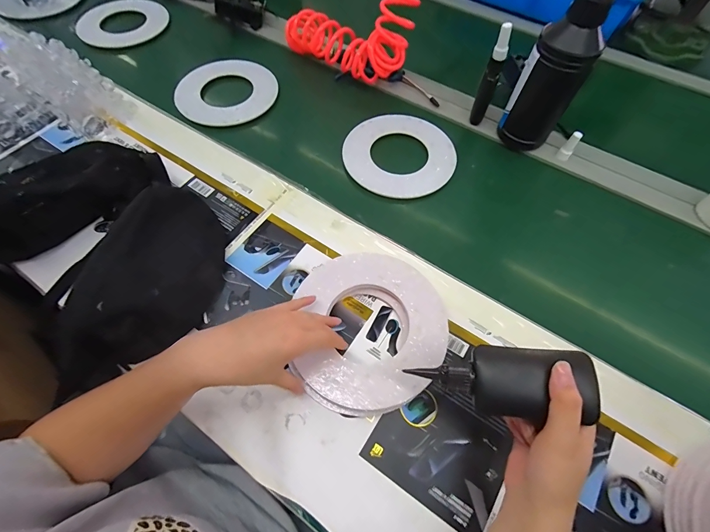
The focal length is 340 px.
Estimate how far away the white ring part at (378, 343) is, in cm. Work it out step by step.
Edges: (369, 252), (369, 416)
Physical span ≈ 20.6 cm
Span in pixels = 416 - 252 = 164 px
Depth = focal length × physical span / span in pixels = 340 × 20.6 / 164 = 42.7 cm
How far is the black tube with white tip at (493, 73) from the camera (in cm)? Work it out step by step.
Edges: (510, 22), (473, 125)
Physical span ≈ 18.7 cm
Span in pixels = √((510 - 473)² + (125 - 22)²) = 109 px
Depth = focal length × physical span / span in pixels = 340 × 18.7 / 109 = 58.3 cm
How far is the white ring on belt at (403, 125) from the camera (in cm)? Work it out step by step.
Edges: (341, 156), (457, 156)
Physical span ≈ 20.3 cm
Span in pixels = 457 - 341 = 116 px
Depth = focal length × physical span / span in pixels = 340 × 20.3 / 116 = 59.5 cm
